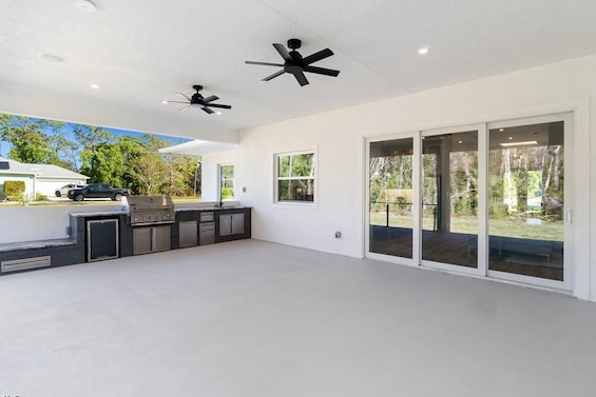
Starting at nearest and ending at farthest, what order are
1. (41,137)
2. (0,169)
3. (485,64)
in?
(485,64) < (0,169) < (41,137)

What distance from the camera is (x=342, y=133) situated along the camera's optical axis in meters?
5.81

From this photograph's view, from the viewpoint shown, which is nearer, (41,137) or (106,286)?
(106,286)

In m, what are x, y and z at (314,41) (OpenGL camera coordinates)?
(0.17, 1.66, -3.07)

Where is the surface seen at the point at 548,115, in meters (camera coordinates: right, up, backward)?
(3.20, 1.08, -3.90)

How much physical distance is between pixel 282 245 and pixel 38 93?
17.1 feet

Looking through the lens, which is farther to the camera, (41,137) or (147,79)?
(41,137)

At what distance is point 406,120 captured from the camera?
499 centimetres

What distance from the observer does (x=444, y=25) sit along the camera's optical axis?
283 centimetres

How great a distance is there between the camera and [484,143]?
14.2 feet

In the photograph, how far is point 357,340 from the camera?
2561 millimetres

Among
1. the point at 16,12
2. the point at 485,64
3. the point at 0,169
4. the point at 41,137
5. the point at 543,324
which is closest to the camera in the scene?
the point at 16,12

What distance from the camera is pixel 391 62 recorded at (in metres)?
3.65

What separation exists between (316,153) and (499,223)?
132 inches

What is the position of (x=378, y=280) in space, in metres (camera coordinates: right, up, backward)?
(1.12, -1.15, -4.26)

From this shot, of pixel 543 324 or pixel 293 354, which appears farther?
pixel 543 324

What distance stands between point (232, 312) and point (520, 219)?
3.99 m

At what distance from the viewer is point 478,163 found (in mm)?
4420

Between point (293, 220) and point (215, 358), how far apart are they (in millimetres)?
4600

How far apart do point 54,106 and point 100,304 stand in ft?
12.6

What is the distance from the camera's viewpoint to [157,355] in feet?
7.36

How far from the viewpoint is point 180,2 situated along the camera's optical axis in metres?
2.39

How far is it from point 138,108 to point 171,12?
3.73 m
